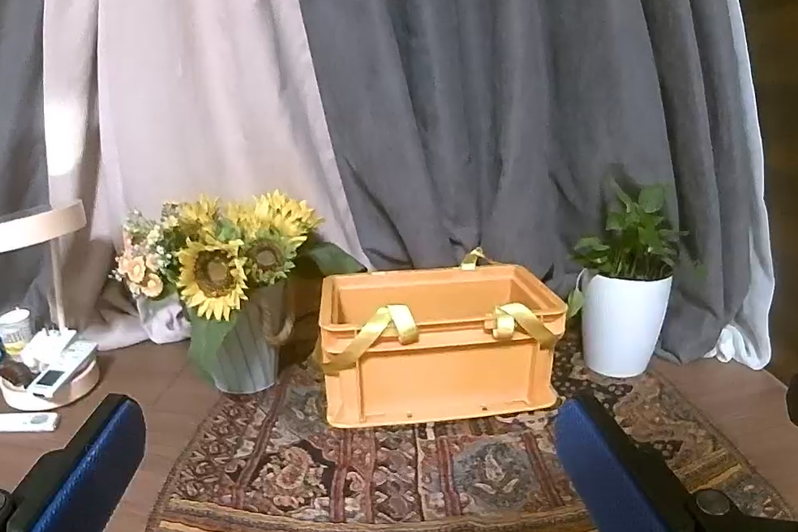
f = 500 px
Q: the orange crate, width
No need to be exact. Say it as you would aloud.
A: twenty-nine centimetres
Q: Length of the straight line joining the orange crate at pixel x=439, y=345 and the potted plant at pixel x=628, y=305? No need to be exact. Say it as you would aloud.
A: twenty-eight centimetres
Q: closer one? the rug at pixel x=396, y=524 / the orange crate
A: the rug
